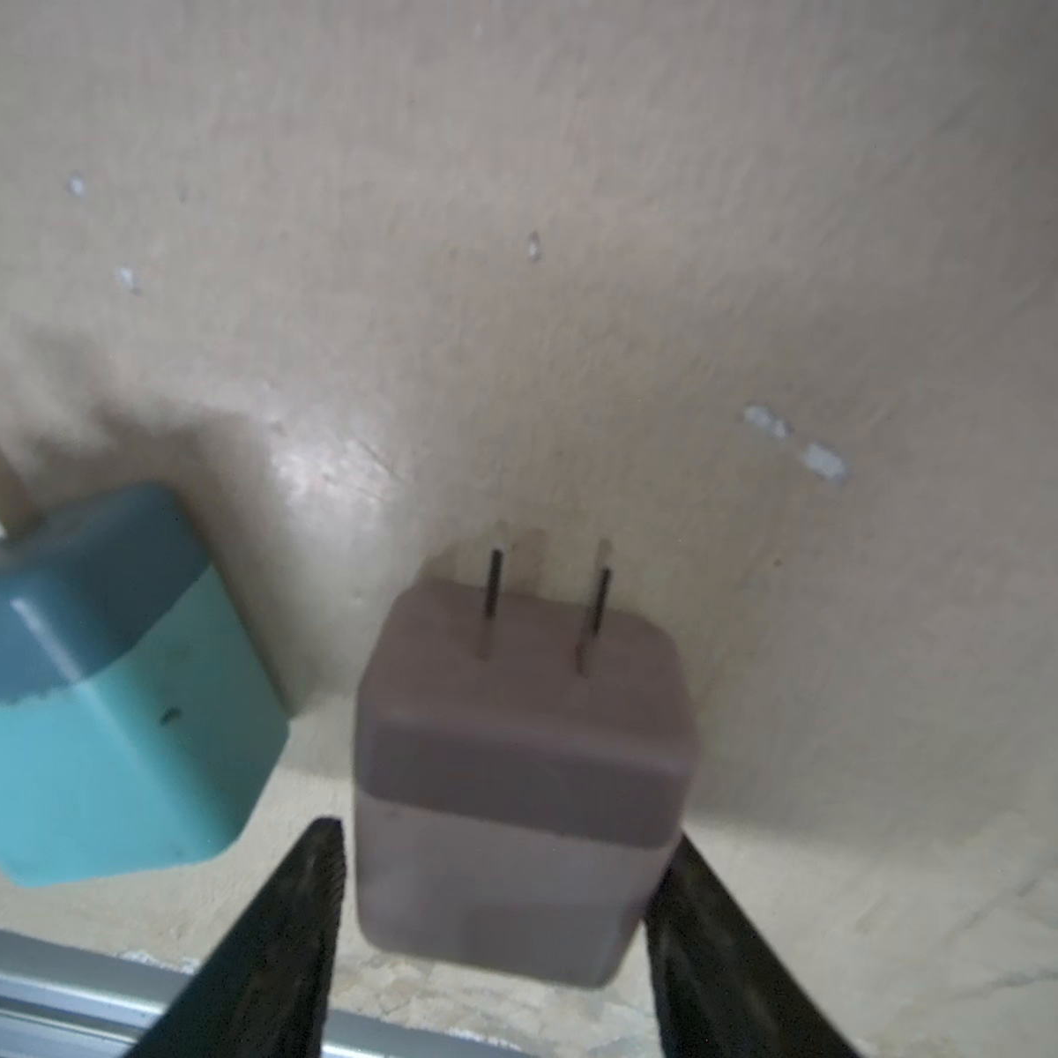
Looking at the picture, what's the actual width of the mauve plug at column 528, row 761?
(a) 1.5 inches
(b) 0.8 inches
(a)
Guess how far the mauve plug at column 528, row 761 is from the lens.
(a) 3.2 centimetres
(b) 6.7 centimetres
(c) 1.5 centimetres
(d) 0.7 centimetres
(b)
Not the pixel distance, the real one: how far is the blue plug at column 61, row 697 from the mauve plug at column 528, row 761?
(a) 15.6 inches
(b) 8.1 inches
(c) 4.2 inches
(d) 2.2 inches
(d)
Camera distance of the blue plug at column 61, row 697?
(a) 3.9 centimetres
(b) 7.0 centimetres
(b)
